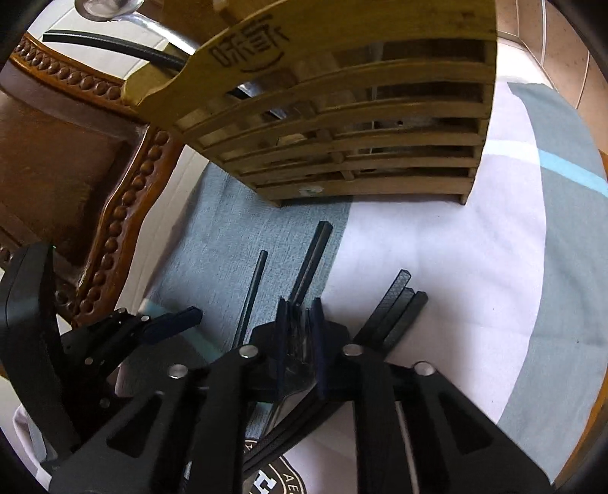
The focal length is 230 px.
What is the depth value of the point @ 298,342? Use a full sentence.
By my estimate, the point @ 298,342 is 11.4 cm from the camera.
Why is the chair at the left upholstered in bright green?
The chair's upholstery is actually brown, not green.
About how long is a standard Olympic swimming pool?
50 metres
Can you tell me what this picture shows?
It shows a black gripper over a cloth-covered table with dark chopstick-like sticks and a slatted wooden utensil holder.
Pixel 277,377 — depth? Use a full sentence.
Pixel 277,377 is at a depth of 6.9 cm.
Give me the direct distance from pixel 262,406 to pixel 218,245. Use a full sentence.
The actual distance between pixel 262,406 and pixel 218,245 is close to 11.6 cm.
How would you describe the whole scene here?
A black robotic gripper reaches over a table draped in a grey and white cloth with pale blue stripes, where several dark, slender sticks lie. A slatted wooden holder with utensils in it stands at the far side. A carved wooden chair with a brown seat or back is at the left, and pale floor tiles show beyond the table.
